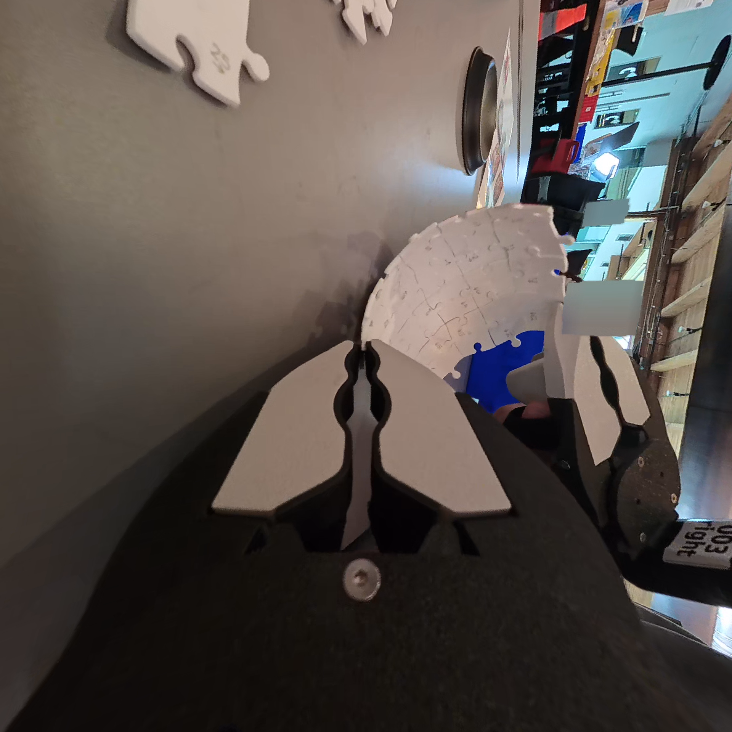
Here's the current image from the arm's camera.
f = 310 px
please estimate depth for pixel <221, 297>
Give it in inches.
3.5 inches from the camera.
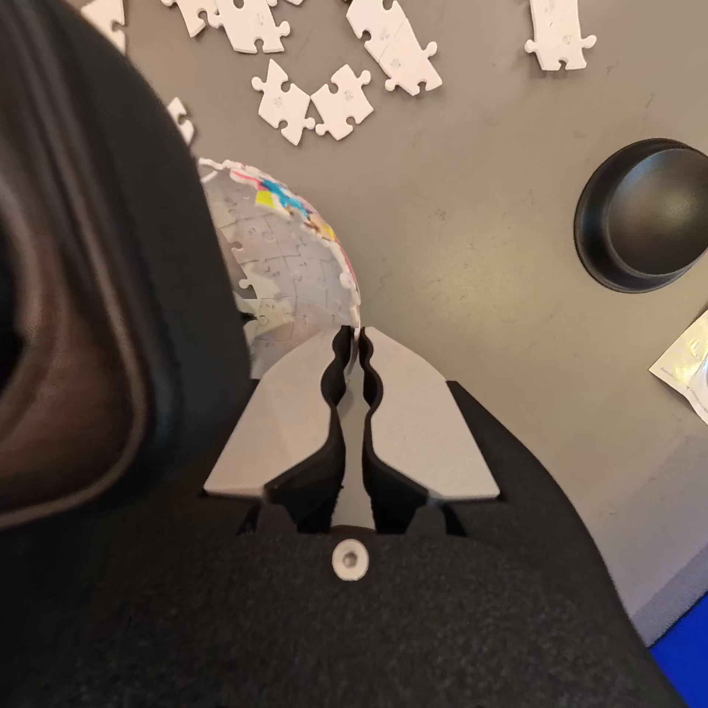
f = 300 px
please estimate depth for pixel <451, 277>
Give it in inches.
7.6 inches from the camera.
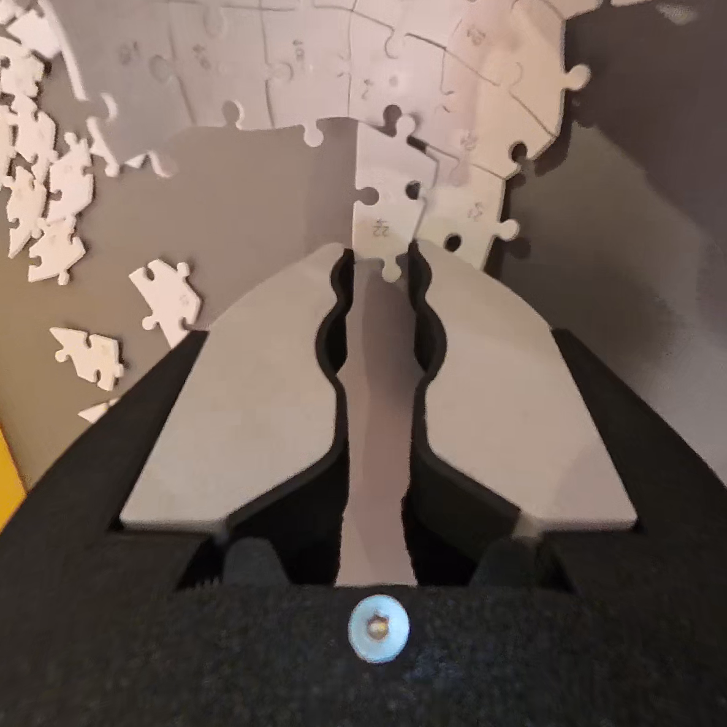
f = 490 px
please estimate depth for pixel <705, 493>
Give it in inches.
2.6 inches from the camera.
